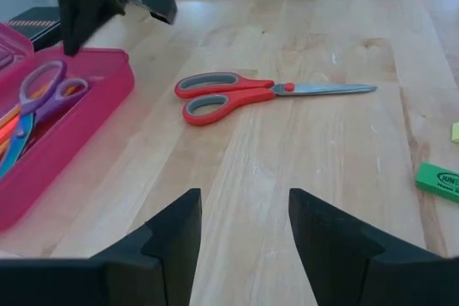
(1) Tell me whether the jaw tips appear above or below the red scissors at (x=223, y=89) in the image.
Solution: below
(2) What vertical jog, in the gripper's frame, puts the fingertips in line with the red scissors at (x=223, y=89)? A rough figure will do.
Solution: up: 20 mm
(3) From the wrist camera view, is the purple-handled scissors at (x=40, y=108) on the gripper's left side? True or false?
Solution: true
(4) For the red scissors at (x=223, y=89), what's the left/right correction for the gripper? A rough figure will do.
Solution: left: 8 mm
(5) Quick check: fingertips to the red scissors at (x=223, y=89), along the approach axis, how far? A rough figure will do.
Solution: 190 mm
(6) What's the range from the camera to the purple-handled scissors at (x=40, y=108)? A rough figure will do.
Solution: 294 mm
